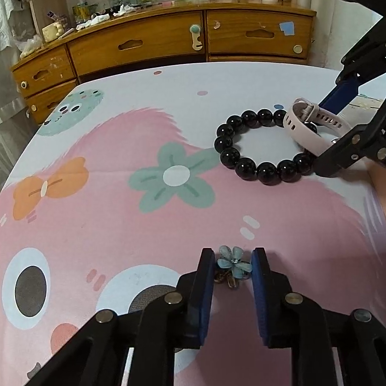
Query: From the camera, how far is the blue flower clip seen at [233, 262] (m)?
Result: 0.118
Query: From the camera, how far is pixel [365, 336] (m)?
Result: 0.045
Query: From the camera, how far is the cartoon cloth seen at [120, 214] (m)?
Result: 0.160
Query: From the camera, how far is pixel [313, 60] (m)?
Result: 0.583
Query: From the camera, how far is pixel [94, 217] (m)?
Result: 0.162
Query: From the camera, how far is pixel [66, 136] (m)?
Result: 0.242
